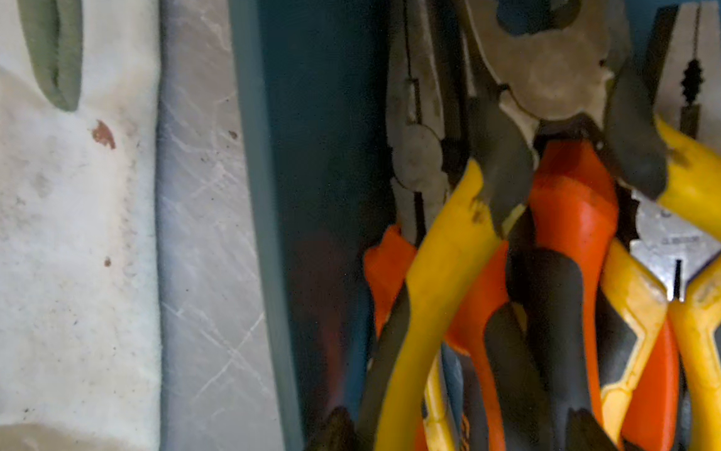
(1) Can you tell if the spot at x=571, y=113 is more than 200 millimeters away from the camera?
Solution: no
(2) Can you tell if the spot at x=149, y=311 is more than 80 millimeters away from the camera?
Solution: yes
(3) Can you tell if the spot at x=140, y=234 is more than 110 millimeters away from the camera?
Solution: yes
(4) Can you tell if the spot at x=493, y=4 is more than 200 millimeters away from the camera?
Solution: no
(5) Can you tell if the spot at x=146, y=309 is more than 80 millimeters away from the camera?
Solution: yes
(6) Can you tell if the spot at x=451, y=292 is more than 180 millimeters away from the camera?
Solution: no
